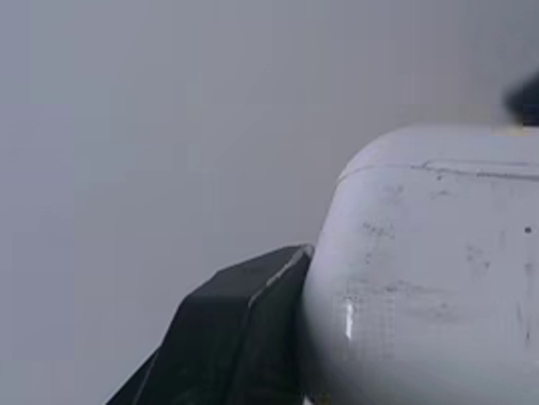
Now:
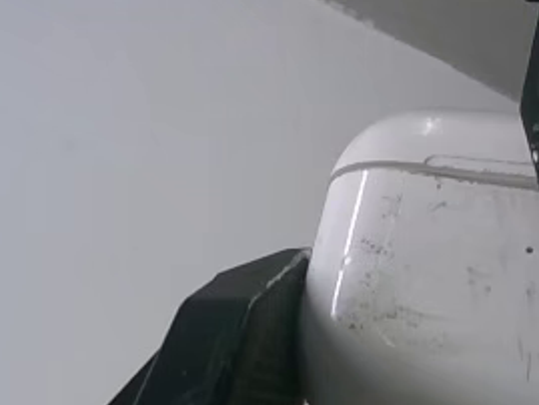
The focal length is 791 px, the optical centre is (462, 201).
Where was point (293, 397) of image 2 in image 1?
on the gripper
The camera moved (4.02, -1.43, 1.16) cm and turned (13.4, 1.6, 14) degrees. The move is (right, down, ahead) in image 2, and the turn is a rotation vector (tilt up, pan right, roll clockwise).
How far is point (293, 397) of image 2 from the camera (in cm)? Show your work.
Match in image 1: it moves with the camera, so can't triangulate
Estimated depth ≈ 9.0 cm
